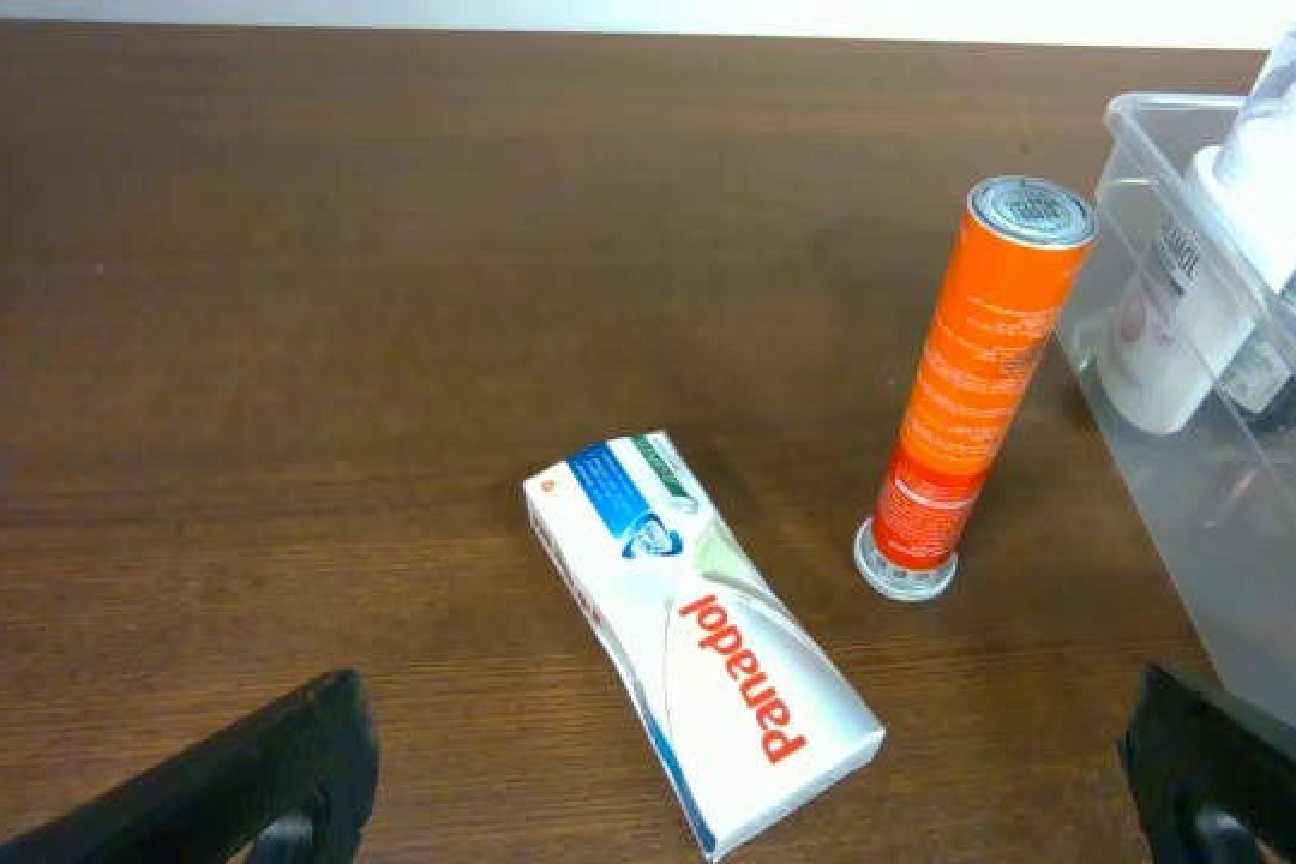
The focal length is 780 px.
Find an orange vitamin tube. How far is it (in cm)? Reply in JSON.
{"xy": [1030, 226], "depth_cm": 16.0}
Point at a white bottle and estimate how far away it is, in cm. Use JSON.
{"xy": [1179, 327], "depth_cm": 27.6}
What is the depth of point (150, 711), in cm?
21.6
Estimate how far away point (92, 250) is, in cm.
34.8
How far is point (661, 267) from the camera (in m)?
0.369
